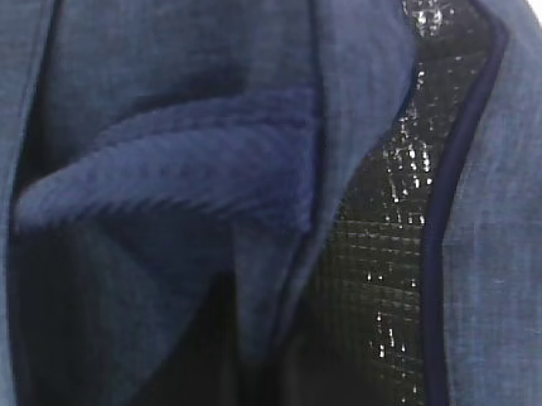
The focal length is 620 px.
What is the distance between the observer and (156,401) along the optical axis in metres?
0.078

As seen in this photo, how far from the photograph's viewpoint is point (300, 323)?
3.86 inches

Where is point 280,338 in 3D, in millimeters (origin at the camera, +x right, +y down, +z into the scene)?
(1, 20, 94)

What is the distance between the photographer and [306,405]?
0.078 meters

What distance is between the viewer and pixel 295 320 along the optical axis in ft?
0.322

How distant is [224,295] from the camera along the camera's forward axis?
0.107 meters

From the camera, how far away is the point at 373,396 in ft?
0.265

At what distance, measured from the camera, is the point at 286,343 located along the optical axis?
0.304 feet

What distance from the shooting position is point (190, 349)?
0.090 metres

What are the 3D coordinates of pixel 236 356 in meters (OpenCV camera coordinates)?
(-0.005, 0.021, 0.089)

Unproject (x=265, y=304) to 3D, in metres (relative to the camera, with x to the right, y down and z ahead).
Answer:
(-0.001, 0.015, 0.096)

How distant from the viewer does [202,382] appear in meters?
0.082
